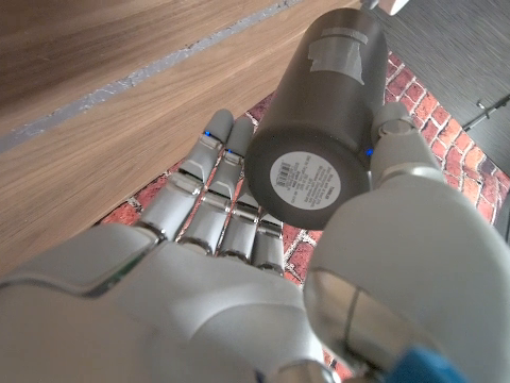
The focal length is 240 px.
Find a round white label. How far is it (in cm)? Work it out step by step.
Pixel: (301, 166)
Endpoints: (305, 152), (305, 209)
Size in the image = 209 - 152 = 57 px
Real size: about 2.6 cm
Depth = focal length * real size / size in the image = 240 * 2.6 / 57 = 10.9 cm
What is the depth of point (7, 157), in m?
0.258
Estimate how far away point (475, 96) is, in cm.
172.5
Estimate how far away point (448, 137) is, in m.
0.966
